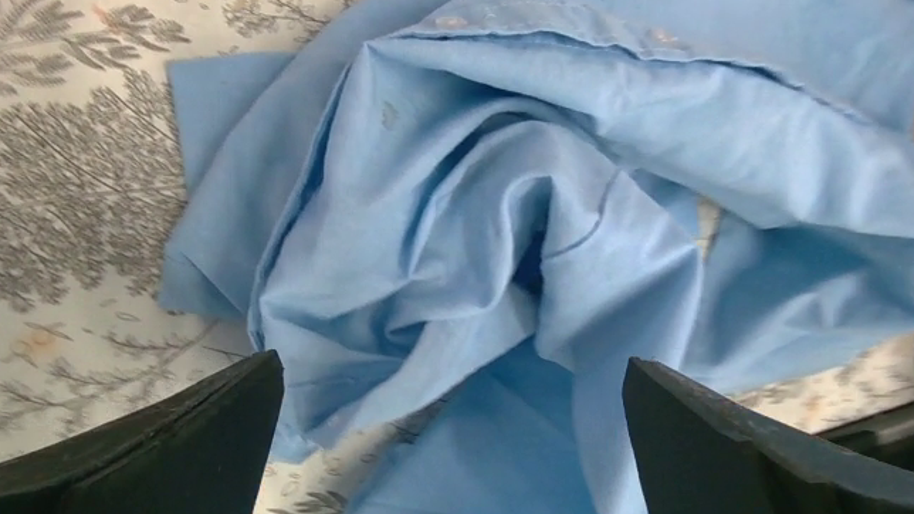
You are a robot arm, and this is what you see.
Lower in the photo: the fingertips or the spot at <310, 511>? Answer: the spot at <310, 511>
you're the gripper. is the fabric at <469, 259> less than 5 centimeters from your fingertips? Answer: no
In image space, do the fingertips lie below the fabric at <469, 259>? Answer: yes
